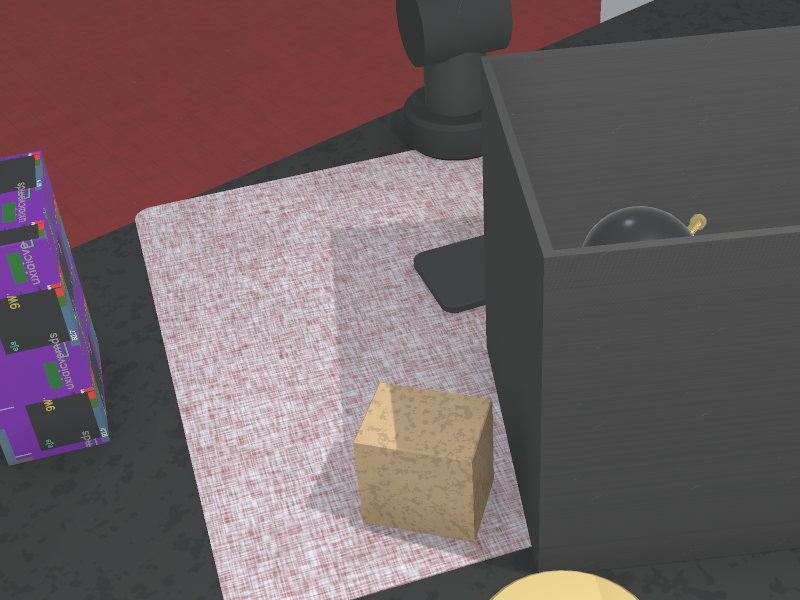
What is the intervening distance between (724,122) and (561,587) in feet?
1.102

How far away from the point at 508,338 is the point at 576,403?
0.363 feet

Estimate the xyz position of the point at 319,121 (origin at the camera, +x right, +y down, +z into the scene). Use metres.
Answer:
(-0.164, -0.365, 2.323)

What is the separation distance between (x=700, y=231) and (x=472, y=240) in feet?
0.644

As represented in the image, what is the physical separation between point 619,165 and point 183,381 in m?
0.327

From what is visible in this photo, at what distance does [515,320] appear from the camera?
61.9 centimetres

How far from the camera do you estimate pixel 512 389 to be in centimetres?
66.6

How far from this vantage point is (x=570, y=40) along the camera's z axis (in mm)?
1161

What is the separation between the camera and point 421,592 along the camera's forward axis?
2.074 ft

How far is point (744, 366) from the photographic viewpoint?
549 mm

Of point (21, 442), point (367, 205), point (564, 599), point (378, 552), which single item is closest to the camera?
point (564, 599)

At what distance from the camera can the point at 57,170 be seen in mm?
2235

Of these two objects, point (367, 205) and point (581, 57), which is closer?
point (581, 57)

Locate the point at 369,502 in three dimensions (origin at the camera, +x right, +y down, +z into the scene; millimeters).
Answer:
(-18, 117, 660)

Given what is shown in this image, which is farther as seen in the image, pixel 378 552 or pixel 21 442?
pixel 21 442

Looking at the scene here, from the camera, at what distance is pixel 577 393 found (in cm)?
55.1

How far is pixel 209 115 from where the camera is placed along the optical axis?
2.373 meters

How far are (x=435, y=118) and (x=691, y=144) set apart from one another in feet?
1.056

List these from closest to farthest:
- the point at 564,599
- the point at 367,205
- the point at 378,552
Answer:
the point at 564,599 < the point at 378,552 < the point at 367,205

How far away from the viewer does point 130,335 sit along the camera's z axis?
828mm

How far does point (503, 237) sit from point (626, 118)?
4.68 inches

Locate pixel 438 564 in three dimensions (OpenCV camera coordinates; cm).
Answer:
(2.2, 15.0, 64.6)
